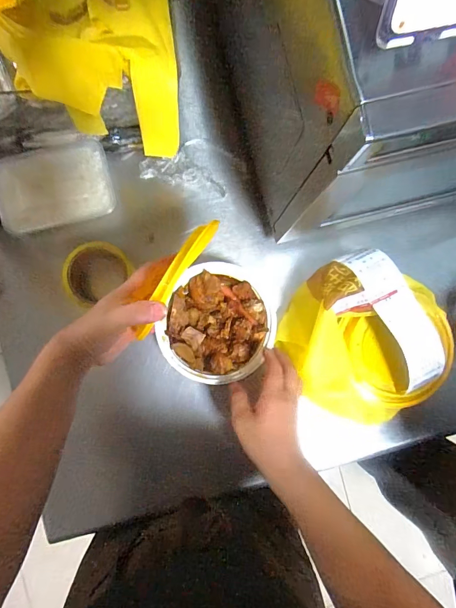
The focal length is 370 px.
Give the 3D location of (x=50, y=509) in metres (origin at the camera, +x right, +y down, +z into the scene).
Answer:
(-0.267, 0.309, 0.531)

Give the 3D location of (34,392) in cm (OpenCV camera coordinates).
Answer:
(-18.1, 8.3, 33.6)

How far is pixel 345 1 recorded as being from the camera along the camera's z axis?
0.275m

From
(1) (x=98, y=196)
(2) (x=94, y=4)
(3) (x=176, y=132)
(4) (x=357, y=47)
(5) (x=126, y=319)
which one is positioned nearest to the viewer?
(4) (x=357, y=47)

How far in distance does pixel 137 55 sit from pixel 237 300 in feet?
1.030

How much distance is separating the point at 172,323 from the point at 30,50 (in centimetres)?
33.4

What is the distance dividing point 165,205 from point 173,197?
0.018m

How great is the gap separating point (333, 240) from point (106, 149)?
0.378m

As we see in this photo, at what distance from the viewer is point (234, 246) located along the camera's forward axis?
1.959 feet

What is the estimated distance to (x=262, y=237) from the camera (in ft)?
1.981

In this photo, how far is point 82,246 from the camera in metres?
0.521

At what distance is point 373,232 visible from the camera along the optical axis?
0.591m

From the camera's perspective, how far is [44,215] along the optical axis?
0.525 m

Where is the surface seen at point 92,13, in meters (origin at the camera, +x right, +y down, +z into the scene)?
(-0.147, -0.313, 0.416)

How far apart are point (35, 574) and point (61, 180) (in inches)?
22.52

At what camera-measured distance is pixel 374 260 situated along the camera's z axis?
0.501 metres

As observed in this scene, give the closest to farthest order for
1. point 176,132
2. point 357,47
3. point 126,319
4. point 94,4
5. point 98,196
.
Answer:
point 357,47, point 126,319, point 94,4, point 176,132, point 98,196

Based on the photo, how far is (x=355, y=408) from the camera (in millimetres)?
495

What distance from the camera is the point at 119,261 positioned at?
0.543 metres

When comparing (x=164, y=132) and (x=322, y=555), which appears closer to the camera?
(x=322, y=555)

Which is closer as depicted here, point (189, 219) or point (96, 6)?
point (96, 6)

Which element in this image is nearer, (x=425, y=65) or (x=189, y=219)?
(x=425, y=65)

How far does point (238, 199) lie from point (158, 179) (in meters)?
0.129
